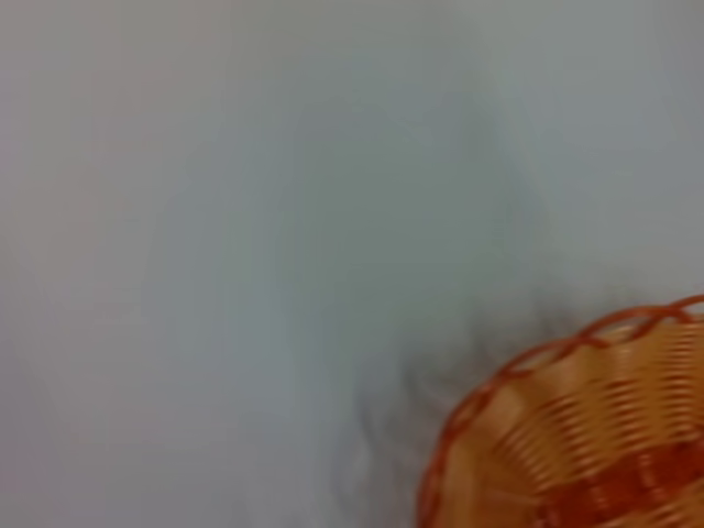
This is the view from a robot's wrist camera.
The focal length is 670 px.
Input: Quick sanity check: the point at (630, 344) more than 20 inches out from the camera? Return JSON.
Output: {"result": false}
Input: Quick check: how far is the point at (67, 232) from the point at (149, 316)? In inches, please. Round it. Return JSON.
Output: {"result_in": 2}
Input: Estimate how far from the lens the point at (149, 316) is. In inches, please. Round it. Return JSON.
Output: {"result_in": 11}
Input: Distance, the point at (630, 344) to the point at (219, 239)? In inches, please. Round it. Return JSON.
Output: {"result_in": 7}
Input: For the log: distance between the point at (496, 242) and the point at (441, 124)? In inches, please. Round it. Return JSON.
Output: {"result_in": 2}
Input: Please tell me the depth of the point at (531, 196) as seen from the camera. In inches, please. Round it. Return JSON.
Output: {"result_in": 11}
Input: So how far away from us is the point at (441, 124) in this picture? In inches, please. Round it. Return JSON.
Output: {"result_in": 11}
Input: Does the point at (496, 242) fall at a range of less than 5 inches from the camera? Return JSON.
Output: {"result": false}
